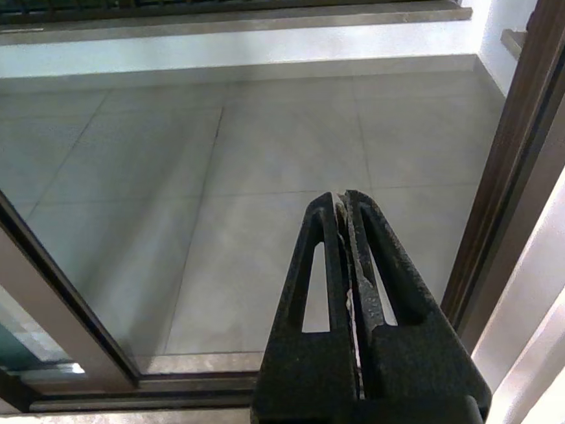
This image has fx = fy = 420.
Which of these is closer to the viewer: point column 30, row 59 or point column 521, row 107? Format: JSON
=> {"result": "point column 521, row 107"}
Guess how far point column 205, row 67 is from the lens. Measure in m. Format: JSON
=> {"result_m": 2.04}
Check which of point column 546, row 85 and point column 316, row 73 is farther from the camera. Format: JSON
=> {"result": "point column 316, row 73"}
